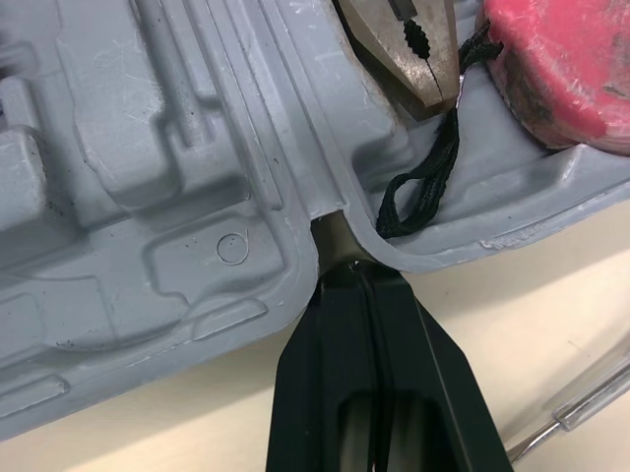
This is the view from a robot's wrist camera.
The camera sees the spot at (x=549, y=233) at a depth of 3.3 inches.
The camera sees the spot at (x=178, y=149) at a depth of 3.6 inches.
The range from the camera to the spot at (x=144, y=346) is 3.5 inches.
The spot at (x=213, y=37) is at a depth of 3.7 inches.
